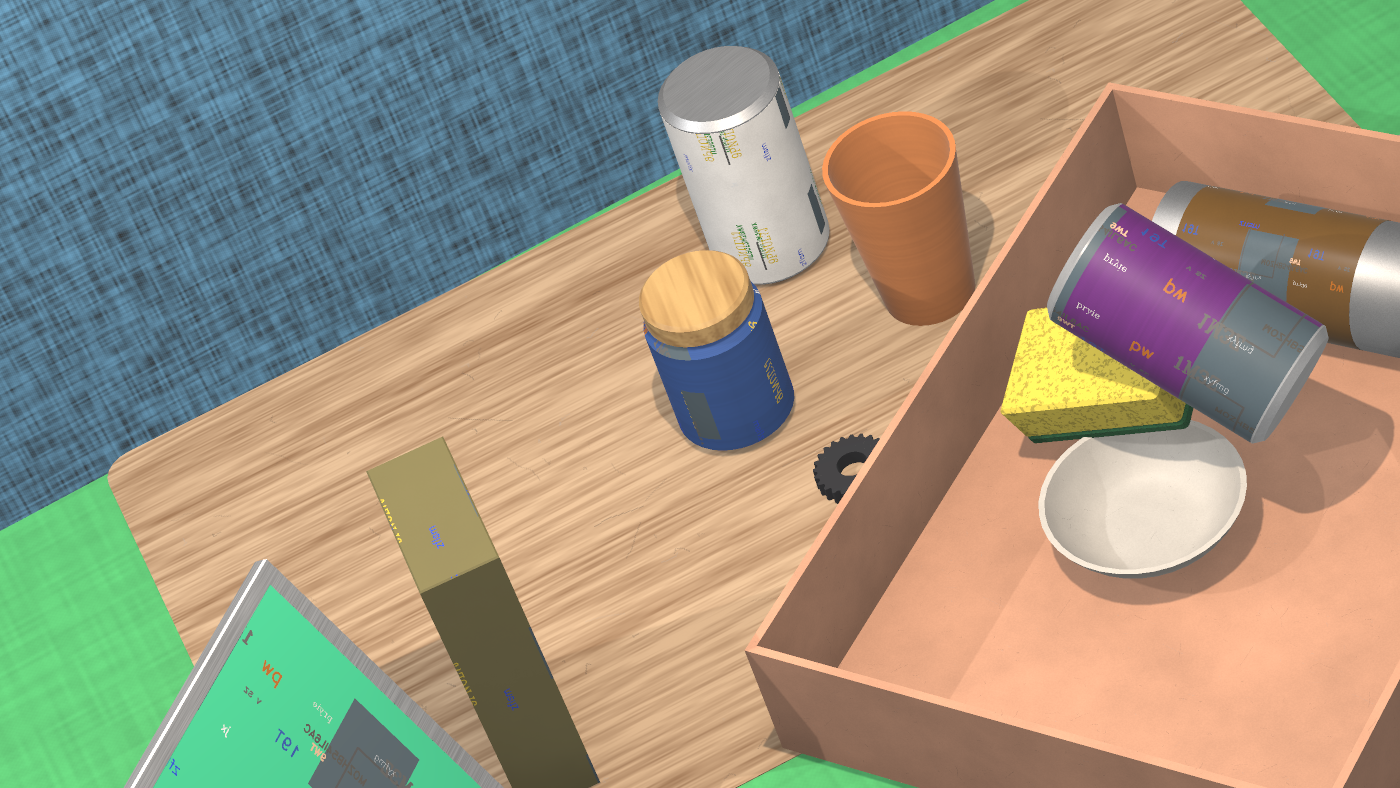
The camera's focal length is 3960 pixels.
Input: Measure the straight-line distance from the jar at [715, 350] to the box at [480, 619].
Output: 0.8 feet
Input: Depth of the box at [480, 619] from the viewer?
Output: 6.0 feet
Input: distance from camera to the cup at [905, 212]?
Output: 6.6 feet
